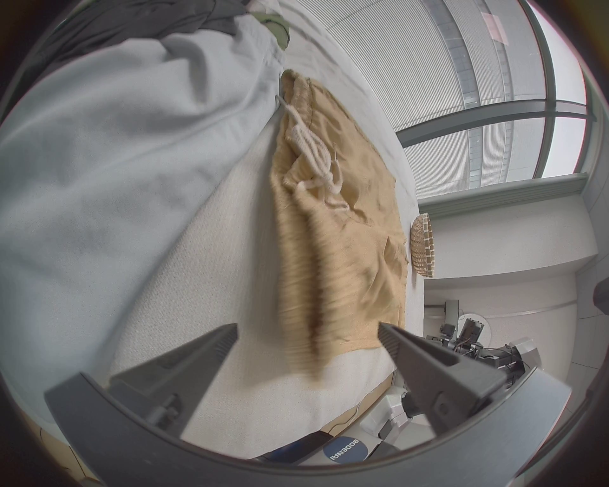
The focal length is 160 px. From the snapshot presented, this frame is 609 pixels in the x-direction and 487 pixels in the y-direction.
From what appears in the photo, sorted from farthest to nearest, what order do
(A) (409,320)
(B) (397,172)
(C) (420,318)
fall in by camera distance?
(C) (420,318) > (B) (397,172) > (A) (409,320)

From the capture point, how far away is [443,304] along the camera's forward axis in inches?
68.99

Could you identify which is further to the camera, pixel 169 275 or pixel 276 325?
pixel 276 325

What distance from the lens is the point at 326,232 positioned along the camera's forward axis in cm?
11.7

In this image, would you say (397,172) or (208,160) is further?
(397,172)

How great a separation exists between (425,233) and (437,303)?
2.118 m

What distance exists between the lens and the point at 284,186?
0.128m

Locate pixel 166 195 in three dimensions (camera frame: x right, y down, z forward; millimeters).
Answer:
(-65, -23, 61)

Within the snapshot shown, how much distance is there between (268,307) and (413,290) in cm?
67.0

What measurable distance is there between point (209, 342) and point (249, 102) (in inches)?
7.08

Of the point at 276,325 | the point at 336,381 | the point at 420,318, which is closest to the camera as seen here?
the point at 276,325

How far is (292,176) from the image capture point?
13.2 centimetres

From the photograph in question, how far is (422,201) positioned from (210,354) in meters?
2.086

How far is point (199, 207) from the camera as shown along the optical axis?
3.38 inches

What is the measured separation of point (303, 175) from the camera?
0.137 meters

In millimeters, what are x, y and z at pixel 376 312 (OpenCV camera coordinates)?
(117, 110, 241)

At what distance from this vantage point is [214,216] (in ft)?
0.336

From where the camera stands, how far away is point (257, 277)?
0.122 metres

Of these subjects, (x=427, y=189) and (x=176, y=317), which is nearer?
(x=176, y=317)

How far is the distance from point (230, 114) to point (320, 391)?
292mm

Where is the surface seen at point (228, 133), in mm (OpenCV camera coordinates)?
(-52, -77, 94)

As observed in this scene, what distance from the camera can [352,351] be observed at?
0.215 meters

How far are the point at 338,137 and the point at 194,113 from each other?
17.9cm
